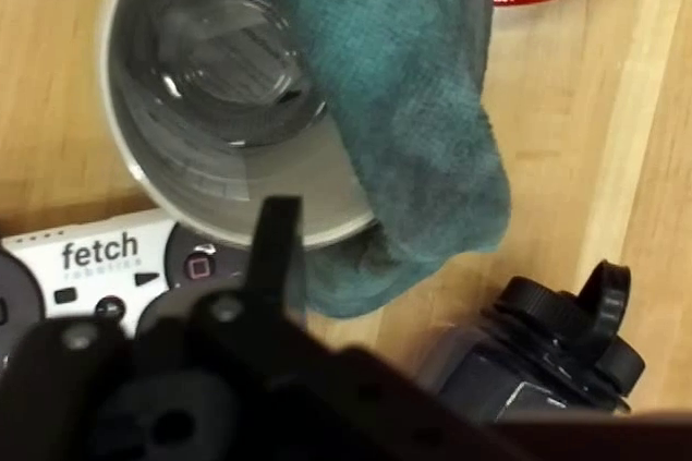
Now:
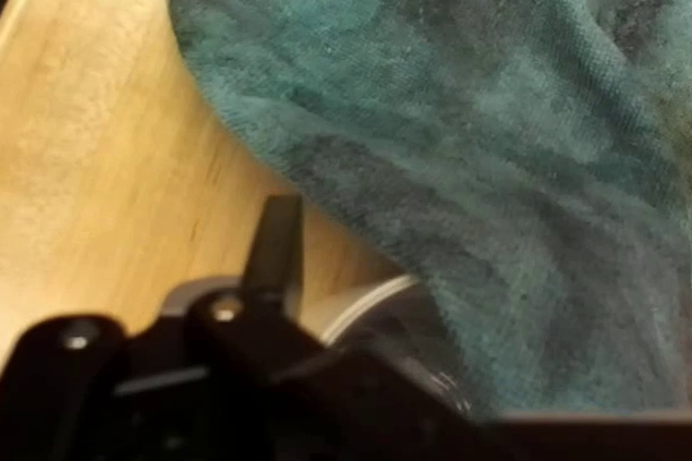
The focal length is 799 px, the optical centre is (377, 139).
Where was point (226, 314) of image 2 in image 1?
on the gripper
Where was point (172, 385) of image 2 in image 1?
on the gripper
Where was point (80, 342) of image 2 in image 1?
on the gripper
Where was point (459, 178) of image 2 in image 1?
out of view
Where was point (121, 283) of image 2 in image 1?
out of view
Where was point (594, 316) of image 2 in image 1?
out of view
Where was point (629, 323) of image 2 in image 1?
out of view
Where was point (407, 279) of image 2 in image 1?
out of view
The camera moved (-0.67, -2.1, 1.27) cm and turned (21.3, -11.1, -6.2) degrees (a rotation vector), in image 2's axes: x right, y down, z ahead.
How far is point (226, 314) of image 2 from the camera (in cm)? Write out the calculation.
In image 1: it moves with the camera, so can't triangulate
Estimated depth ≈ 11.1 cm
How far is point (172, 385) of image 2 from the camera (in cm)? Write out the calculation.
In image 1: it moves with the camera, so can't triangulate
Estimated depth ≈ 10.9 cm
